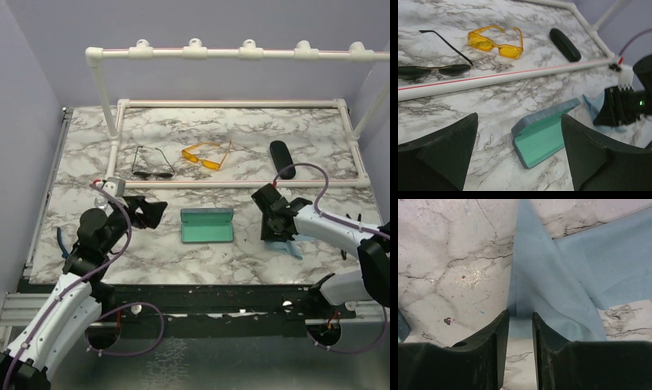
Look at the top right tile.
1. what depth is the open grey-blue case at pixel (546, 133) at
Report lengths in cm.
36.9cm.
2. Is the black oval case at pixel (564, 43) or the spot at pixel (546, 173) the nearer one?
The spot at pixel (546, 173).
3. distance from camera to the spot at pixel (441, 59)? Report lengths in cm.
34.9cm.
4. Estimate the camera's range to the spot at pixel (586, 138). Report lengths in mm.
88mm.
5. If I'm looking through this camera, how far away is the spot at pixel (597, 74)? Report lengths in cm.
61.5cm.
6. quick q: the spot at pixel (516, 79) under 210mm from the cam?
No.
